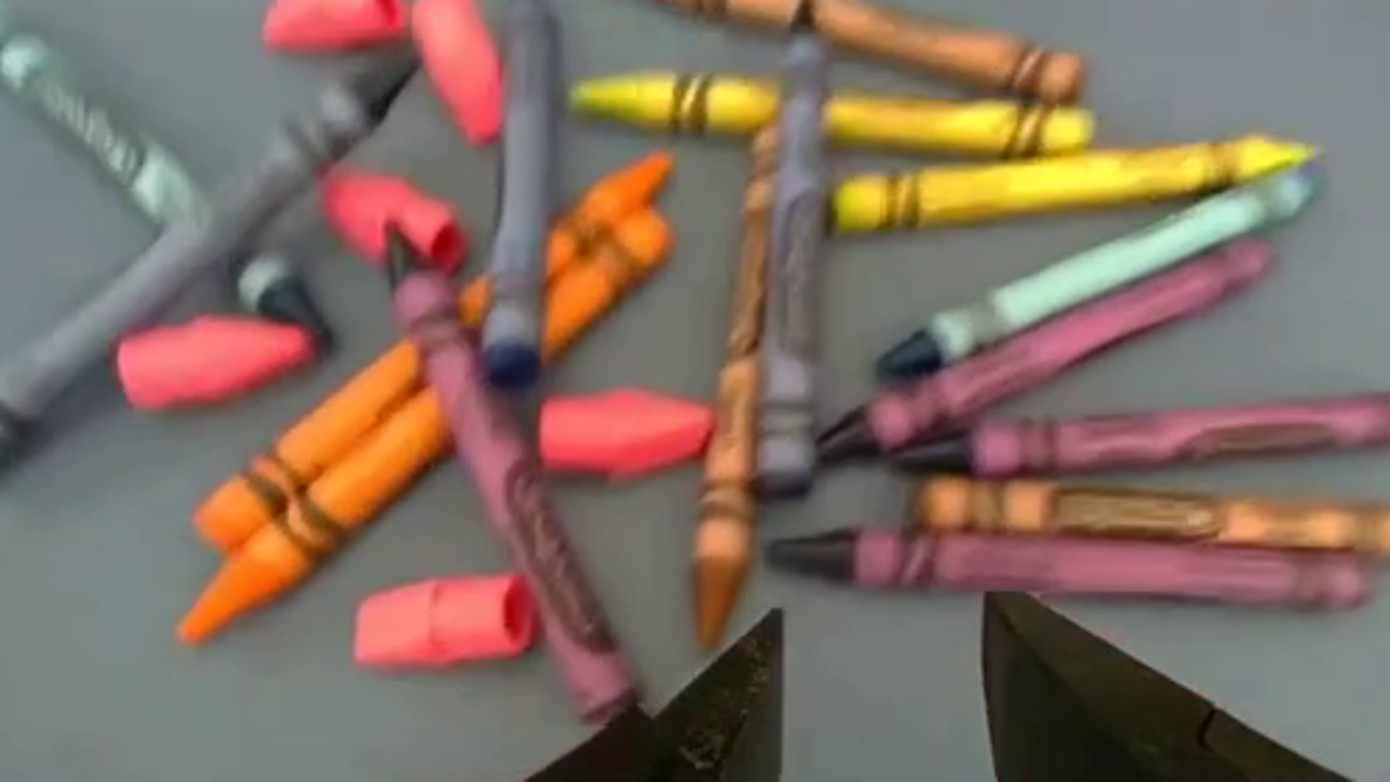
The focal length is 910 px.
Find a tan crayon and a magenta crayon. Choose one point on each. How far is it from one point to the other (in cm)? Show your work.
Tan crayon: pixel (959, 505), depth ≈ 13.6 cm
Magenta crayon: pixel (1097, 567), depth ≈ 13.5 cm
Offset in the image plane ≈ 2.2 cm
Depth offset = 13.6 - 13.5 = 0.1 cm
Total distance = sqrt(offset in the image plane^2 + depth offset^2) = sqrt(2.2^2 + 0.1^2) = 2.2 cm
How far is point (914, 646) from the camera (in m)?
0.14
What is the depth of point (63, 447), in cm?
13.4
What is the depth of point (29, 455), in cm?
13.4
